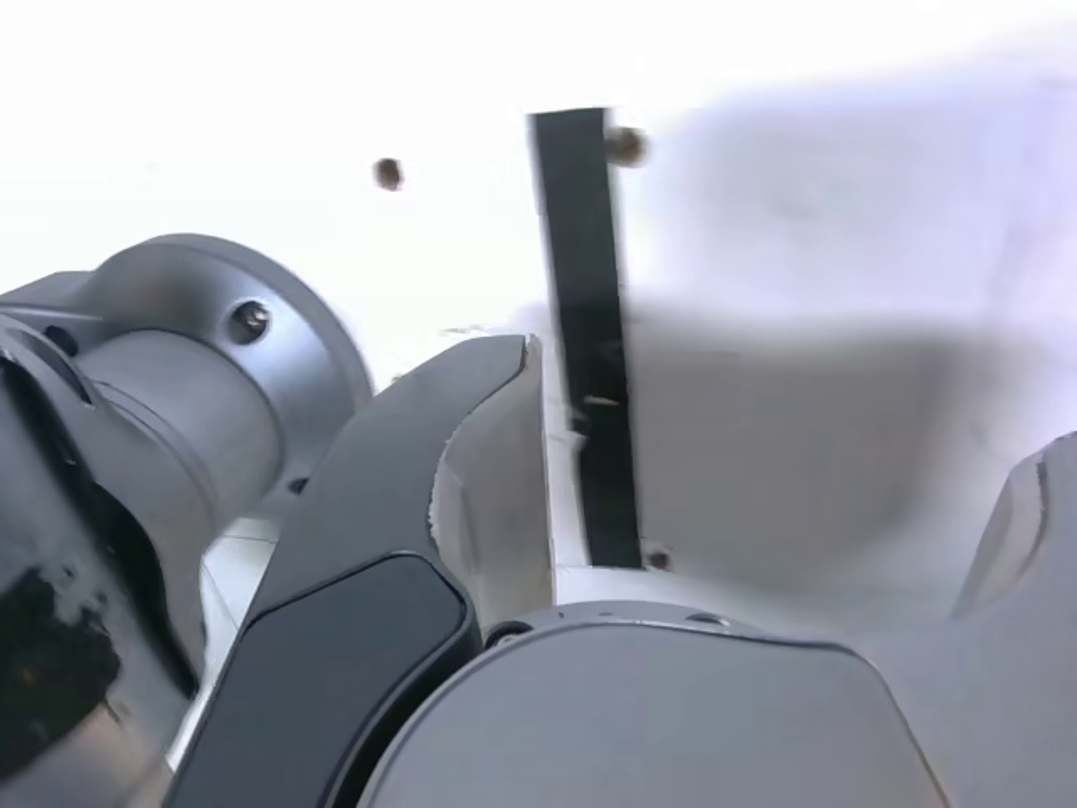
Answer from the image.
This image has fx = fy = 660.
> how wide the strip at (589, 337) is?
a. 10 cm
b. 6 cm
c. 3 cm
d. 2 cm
d
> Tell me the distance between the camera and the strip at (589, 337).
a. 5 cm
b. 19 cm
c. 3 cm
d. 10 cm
b
